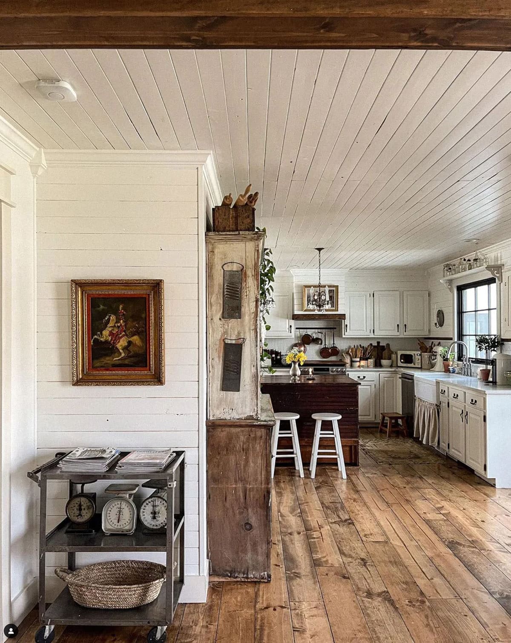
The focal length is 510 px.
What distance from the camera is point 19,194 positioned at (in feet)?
9.06

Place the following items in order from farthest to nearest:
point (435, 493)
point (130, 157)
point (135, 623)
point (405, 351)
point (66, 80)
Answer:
point (405, 351) > point (435, 493) > point (130, 157) > point (135, 623) > point (66, 80)

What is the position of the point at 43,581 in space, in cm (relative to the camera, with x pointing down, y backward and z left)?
(128, -251, 105)

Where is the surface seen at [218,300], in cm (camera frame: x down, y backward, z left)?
(-13, -311, 23)

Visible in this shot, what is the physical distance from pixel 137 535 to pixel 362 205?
9.48 ft

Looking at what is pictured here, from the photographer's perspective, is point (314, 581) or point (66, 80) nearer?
point (66, 80)

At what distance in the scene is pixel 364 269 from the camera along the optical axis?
828 centimetres

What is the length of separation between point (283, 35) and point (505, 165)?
2328 mm

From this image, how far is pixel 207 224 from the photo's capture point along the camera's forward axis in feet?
11.1

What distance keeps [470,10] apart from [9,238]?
7.60ft

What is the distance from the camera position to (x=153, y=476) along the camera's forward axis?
2.48m

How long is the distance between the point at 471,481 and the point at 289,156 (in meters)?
3.90

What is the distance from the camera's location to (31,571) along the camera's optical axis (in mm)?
2855

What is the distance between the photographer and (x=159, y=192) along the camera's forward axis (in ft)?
9.78

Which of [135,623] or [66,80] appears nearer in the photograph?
[66,80]

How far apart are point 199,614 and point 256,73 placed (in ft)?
8.85

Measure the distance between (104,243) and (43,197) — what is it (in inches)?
17.3

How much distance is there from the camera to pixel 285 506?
14.6 feet

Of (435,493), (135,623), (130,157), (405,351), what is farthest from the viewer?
(405,351)

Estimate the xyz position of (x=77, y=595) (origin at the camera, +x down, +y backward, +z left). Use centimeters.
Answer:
(139, -257, 90)

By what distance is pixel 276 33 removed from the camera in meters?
1.36

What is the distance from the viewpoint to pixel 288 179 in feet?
11.1

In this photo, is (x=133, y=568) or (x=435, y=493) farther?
(x=435, y=493)
